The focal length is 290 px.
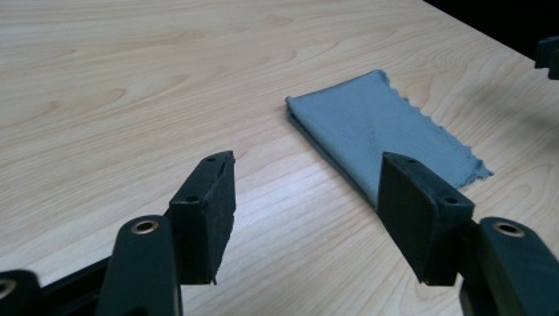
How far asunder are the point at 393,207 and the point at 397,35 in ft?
1.192

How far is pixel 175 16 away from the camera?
30.0 centimetres

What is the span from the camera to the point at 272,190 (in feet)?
0.598

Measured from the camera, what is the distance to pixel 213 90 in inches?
9.24

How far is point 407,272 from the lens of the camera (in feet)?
0.534

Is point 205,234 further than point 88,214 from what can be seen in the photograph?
No

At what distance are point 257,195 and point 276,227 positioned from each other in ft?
0.077

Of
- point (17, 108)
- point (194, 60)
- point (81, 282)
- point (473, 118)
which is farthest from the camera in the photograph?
point (473, 118)

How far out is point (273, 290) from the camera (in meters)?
0.143

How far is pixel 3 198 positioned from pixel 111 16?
20.5 cm

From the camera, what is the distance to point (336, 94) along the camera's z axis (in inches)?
10.17

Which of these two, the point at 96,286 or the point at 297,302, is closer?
the point at 96,286

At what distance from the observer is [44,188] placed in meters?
0.154

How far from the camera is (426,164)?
22.4 cm

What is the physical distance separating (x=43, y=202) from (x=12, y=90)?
100 mm

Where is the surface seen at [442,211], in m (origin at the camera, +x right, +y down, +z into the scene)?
(0.038, 0.012, 0.066)

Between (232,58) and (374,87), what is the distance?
138 mm

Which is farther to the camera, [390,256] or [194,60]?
[194,60]

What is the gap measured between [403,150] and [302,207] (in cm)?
10.6

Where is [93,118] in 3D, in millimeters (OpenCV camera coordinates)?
(-124, -27, 192)

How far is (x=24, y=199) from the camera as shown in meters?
0.149

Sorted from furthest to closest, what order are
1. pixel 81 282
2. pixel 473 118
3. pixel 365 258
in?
pixel 473 118
pixel 365 258
pixel 81 282

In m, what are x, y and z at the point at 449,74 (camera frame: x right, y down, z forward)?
(0.198, -0.098, 0.335)
